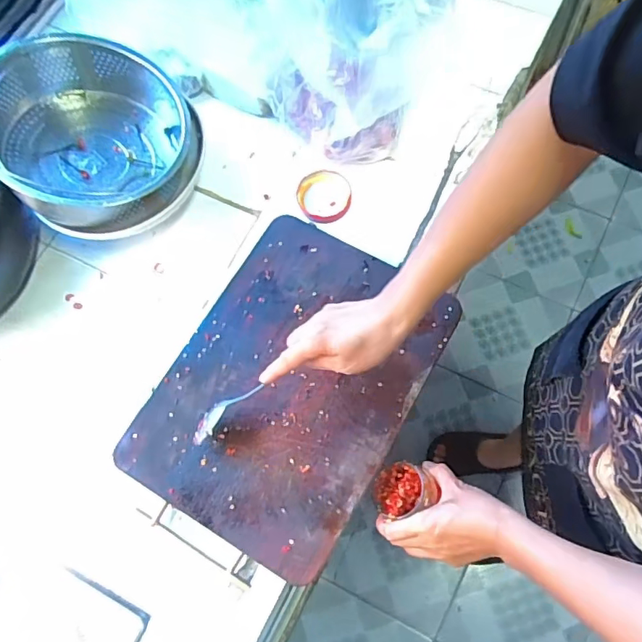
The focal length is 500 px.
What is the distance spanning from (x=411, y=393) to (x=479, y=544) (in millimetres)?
164

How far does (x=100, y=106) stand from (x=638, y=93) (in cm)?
60.5

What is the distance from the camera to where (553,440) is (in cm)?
58.6

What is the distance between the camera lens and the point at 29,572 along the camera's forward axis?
557mm

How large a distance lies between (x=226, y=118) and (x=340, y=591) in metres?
1.061

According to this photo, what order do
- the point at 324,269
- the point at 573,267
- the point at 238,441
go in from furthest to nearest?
the point at 573,267 → the point at 324,269 → the point at 238,441

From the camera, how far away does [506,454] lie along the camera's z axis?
1191 millimetres

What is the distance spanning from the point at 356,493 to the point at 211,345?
0.752 feet

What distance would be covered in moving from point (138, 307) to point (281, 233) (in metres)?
0.200

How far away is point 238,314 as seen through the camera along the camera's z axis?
23.03 inches

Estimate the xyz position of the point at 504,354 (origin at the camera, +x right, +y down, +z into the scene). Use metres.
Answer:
(0.499, 0.093, 1.339)

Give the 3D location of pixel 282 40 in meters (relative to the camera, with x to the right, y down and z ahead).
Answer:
(-0.039, -0.292, 0.560)

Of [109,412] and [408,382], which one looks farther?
[109,412]

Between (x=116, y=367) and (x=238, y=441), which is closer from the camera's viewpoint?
(x=238, y=441)

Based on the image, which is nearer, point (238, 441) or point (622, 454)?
point (622, 454)

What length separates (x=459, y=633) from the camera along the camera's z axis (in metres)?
1.119

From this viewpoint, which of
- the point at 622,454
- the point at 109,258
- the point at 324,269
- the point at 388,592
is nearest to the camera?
the point at 622,454

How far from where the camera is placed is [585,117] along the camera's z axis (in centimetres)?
31.1

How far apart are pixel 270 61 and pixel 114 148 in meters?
0.216

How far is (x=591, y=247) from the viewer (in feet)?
4.683

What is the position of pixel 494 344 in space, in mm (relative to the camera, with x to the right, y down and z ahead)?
(476, 66, 1354)

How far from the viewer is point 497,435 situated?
1.222 metres

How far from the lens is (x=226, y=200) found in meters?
0.675
